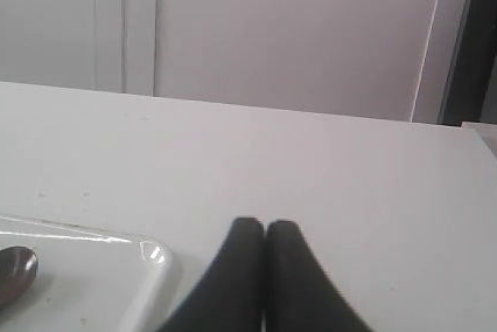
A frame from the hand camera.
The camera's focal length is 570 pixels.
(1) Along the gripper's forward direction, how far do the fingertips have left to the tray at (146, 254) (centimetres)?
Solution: Approx. 28.5cm.
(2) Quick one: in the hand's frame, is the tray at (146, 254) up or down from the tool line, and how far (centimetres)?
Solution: 19.7cm down.
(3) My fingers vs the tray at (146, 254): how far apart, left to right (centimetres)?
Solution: 9.1cm to the left.
